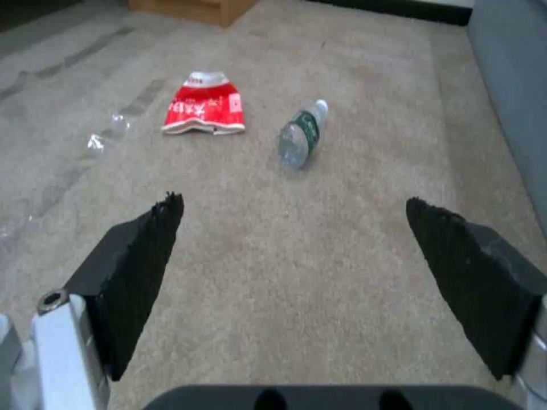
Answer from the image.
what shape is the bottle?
It's roughly cylindrical, narrowing toward the cap.
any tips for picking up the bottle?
Grip gently across its sides.
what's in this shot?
Two black gripper fingers over a beige floor, with a crumpled red and white packet and a clear plastic bottle lying ahead.
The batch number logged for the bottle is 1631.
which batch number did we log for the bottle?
Batch 1631
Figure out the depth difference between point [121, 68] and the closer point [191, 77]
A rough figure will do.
176 millimetres.
